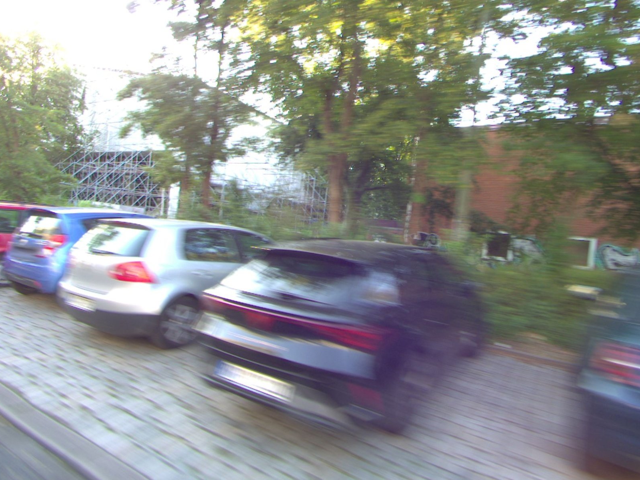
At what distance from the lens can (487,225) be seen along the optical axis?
19.0 metres

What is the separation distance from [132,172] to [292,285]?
39839 millimetres

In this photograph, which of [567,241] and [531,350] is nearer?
[531,350]

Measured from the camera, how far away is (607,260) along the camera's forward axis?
19218 millimetres

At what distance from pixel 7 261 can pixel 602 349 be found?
299 inches

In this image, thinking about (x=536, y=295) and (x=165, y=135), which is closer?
(x=536, y=295)

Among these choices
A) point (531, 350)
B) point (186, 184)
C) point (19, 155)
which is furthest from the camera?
point (19, 155)

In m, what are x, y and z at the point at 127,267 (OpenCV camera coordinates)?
(-2.04, 0.28, 4.23)

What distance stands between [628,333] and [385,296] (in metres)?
1.62

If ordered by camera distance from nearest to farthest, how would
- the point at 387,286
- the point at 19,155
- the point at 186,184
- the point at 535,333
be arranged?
the point at 387,286
the point at 535,333
the point at 186,184
the point at 19,155

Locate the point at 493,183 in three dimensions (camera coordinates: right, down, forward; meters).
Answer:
(9.85, -3.06, 22.28)

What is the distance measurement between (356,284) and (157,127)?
7769mm

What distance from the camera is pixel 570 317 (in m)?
6.34

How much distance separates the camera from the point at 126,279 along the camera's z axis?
429 centimetres

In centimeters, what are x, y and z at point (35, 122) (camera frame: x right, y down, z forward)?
(-1173, -468, 1672)

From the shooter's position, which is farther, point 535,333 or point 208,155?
point 208,155

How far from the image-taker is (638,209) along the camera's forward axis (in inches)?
434

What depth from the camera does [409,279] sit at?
10.5 ft

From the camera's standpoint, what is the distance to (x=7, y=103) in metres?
16.0

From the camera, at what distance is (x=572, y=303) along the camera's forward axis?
6.40 m

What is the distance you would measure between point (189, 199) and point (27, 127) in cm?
1091

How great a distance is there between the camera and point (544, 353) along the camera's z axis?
5.67 metres

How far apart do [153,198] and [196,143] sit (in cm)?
2959
